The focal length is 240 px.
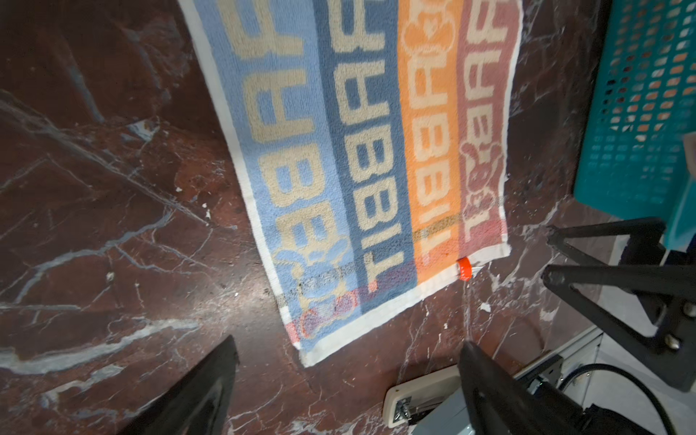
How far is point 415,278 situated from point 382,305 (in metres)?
0.04

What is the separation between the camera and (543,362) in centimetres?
44.6

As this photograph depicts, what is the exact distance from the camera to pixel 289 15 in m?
0.14

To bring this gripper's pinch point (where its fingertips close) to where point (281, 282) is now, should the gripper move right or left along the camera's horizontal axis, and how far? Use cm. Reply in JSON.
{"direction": "left", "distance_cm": 4.7}

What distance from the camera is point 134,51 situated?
0.12m

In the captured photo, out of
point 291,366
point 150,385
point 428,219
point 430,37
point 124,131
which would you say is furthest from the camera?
point 428,219

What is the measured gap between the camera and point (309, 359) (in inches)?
8.33

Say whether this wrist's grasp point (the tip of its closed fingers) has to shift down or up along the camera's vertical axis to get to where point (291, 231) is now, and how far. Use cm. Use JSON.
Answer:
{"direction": "up", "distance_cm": 4.1}

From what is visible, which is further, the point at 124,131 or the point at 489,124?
the point at 489,124

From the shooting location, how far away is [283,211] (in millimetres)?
169

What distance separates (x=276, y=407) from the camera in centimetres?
20.9

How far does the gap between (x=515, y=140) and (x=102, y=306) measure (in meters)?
0.38

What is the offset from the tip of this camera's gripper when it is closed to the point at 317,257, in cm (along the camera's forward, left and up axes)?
(9.4, 2.2, 2.2)

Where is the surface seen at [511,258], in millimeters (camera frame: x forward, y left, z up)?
(327, -221, -53)

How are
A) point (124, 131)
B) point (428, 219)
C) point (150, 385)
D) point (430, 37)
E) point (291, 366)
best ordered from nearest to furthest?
point (124, 131)
point (150, 385)
point (430, 37)
point (291, 366)
point (428, 219)

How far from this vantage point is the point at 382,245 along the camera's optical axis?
0.21 m

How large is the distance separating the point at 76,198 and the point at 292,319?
0.14 meters

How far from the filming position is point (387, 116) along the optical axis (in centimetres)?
18.6

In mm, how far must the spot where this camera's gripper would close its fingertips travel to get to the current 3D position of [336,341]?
137

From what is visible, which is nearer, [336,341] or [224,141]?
[224,141]

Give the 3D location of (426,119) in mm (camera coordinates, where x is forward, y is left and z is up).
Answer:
(203, -66, 75)

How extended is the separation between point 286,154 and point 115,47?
93 mm

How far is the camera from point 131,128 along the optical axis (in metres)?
0.13

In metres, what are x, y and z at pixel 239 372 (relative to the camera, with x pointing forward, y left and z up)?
(0.186, 0.082, -0.111)

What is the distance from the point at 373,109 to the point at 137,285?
7.32 inches

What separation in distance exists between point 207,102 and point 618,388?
3.029 ft

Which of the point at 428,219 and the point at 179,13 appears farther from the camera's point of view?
the point at 428,219
